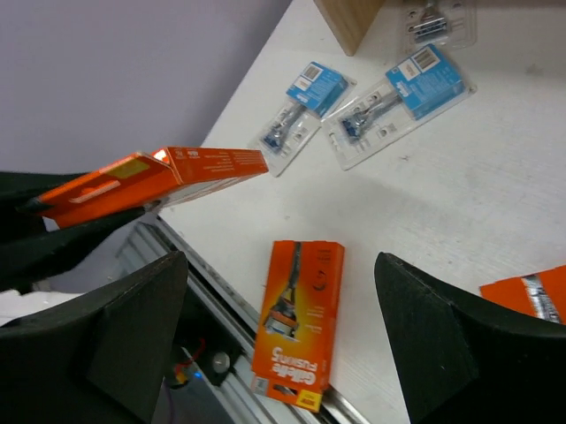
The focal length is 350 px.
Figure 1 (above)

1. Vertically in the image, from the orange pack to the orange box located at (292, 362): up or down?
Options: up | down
down
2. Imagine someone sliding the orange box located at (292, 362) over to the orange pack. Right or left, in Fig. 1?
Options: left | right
right
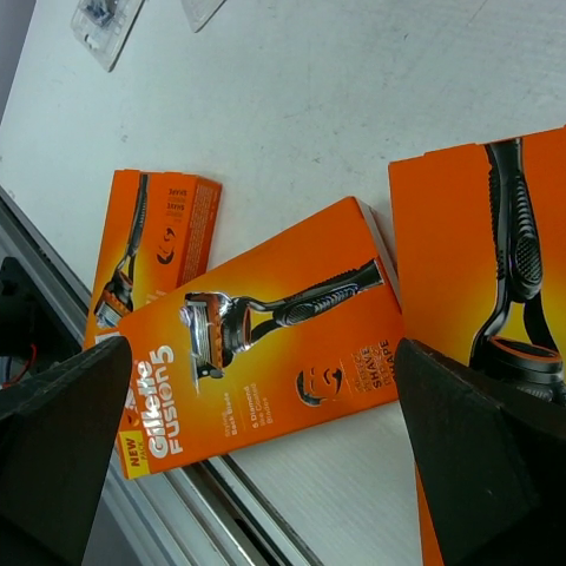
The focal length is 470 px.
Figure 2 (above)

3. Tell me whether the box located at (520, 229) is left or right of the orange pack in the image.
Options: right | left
right
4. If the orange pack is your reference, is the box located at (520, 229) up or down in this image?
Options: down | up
up
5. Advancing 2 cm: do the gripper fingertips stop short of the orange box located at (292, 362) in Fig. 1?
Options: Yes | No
Yes
